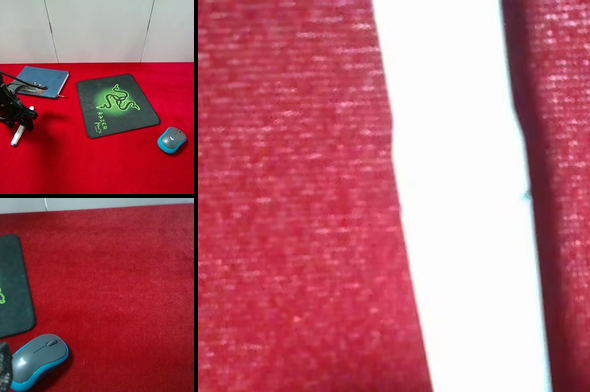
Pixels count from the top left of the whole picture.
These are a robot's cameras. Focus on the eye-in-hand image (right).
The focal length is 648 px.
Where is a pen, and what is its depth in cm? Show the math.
Location: (481, 303)
Edges: (421, 322), (541, 307)
Size in pixels = √((541 − 421)² + (322 − 307)²) = 121 px
True size ≈ 1.6 cm
Depth = focal length × true size / size in pixels = 648 × 1.6 / 121 = 8.6 cm
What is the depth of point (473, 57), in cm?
7.5
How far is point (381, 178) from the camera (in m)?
0.089
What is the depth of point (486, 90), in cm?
7.5
